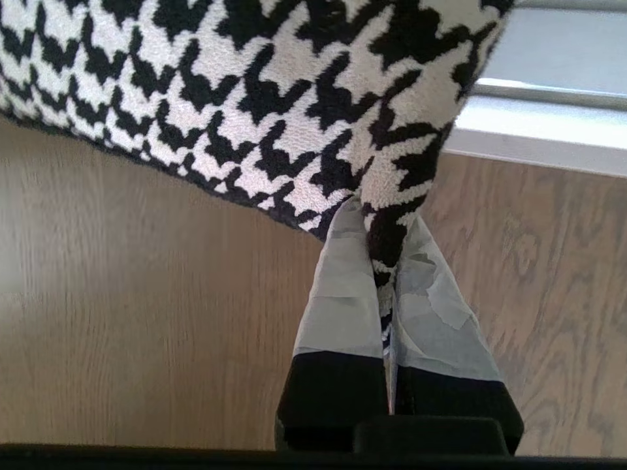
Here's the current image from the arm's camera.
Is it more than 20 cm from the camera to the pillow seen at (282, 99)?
No

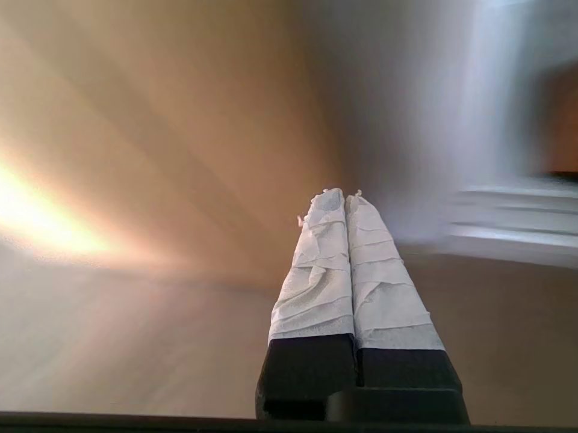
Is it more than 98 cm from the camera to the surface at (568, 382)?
No

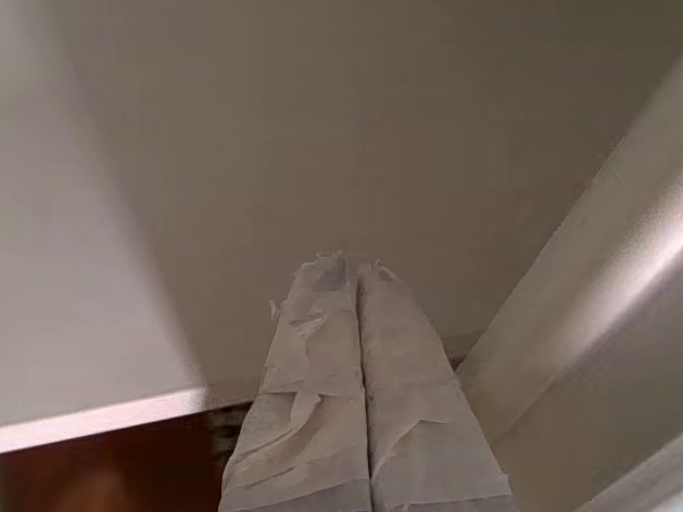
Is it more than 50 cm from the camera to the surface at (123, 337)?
No

